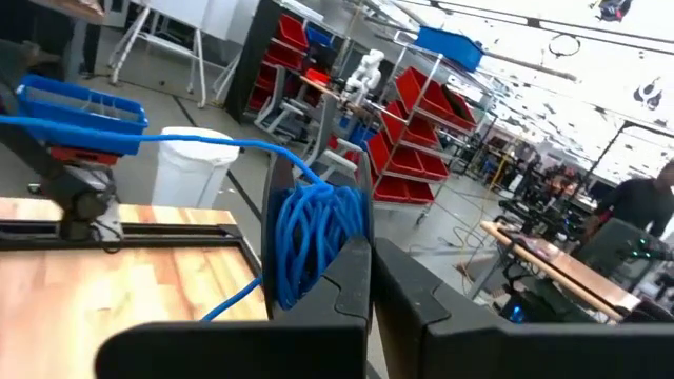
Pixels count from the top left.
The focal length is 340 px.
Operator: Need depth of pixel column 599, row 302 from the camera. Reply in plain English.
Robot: Around 1.88 metres.
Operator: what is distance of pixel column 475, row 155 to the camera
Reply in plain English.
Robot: Roughly 5.55 metres from the viewpoint.
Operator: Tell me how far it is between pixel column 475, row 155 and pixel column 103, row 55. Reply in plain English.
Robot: My estimate is 5.56 metres.
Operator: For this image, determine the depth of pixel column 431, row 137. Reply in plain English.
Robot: About 3.52 metres.
